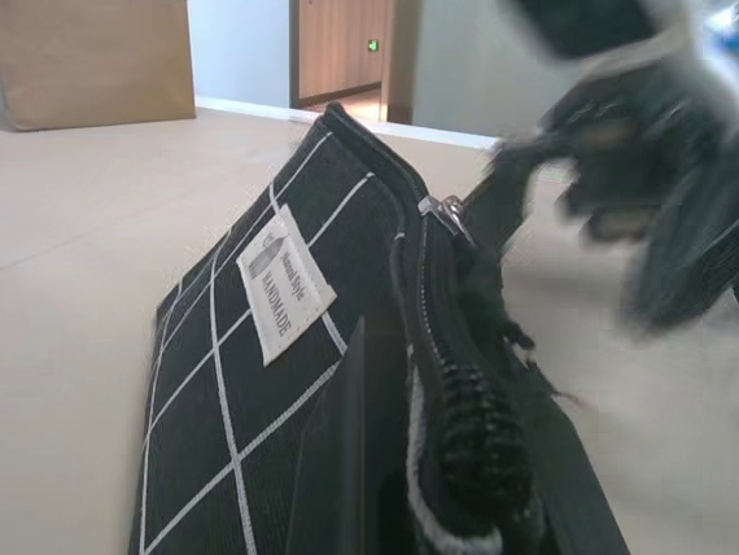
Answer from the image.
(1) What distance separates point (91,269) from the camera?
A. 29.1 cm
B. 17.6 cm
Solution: A. 29.1 cm
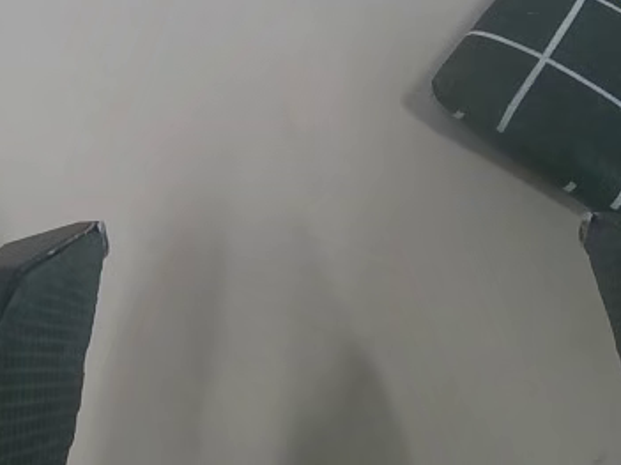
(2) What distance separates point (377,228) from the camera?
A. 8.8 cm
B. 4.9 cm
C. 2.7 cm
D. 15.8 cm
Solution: D. 15.8 cm
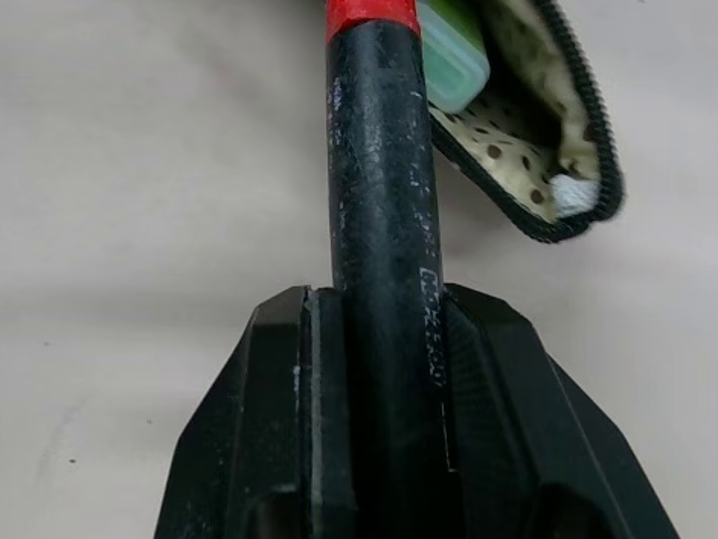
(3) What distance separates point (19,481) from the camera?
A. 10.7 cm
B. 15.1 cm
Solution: B. 15.1 cm
